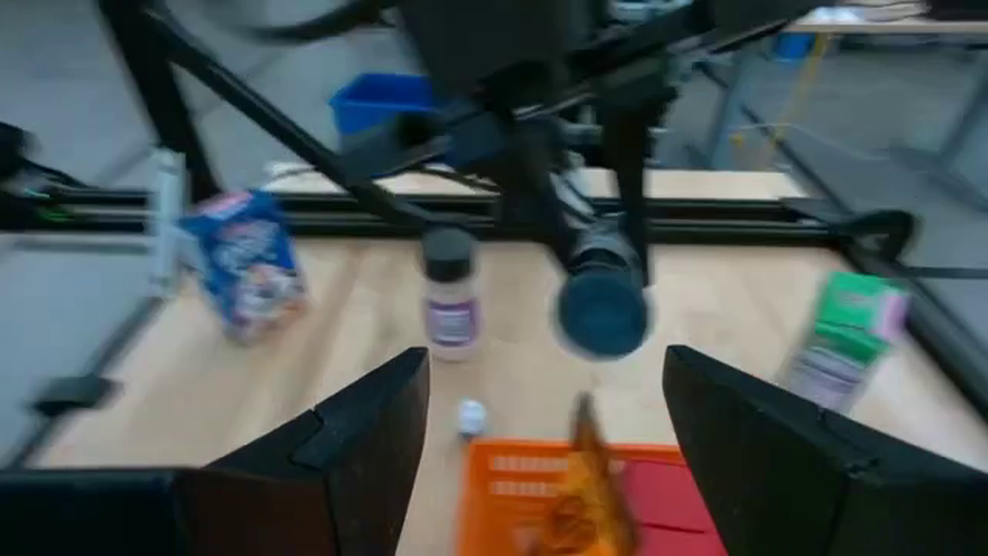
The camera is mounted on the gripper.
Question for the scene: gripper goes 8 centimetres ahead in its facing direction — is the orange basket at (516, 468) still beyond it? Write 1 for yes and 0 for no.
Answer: 1
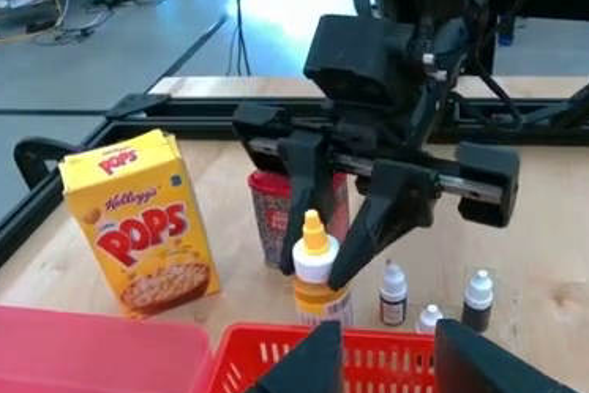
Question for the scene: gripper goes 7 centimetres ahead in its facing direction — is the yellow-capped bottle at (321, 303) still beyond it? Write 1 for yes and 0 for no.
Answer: 1
